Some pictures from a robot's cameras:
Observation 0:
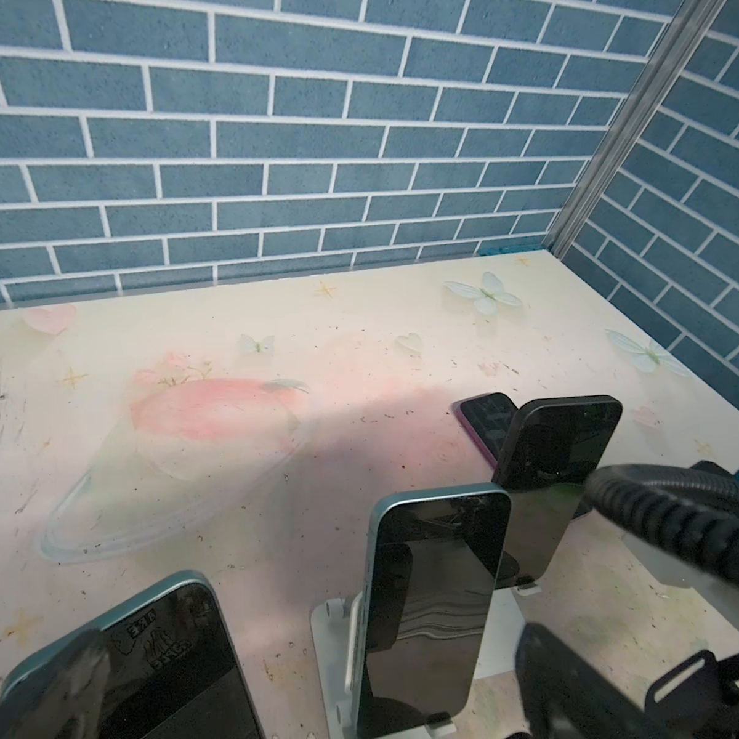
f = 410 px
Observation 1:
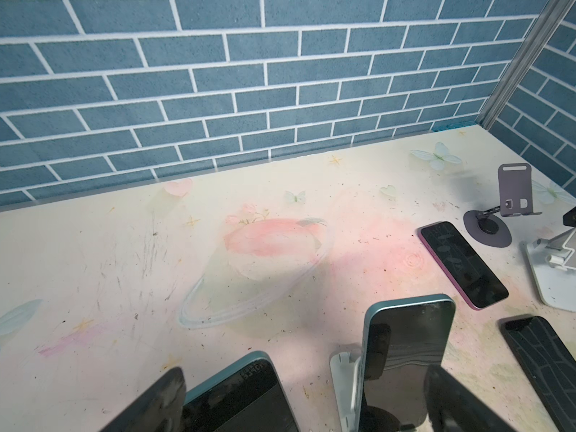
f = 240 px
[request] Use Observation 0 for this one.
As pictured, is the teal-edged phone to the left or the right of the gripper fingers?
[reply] left
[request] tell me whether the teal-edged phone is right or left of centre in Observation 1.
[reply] right
